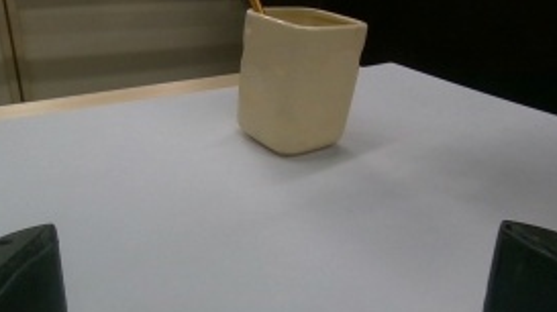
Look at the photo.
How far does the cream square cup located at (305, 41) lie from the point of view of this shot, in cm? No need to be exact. 33 centimeters
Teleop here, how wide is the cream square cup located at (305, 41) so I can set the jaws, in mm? 96 millimeters
